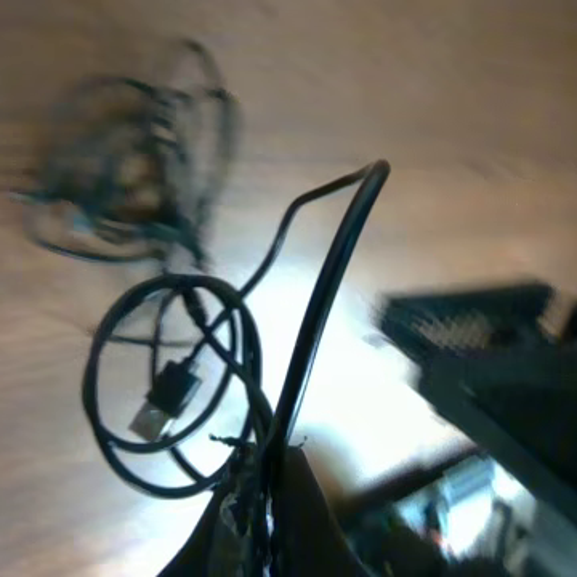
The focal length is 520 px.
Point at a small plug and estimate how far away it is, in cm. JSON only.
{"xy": [177, 383], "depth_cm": 36.1}
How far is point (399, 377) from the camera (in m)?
0.501
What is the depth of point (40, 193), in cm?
28.6
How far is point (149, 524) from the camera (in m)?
0.386
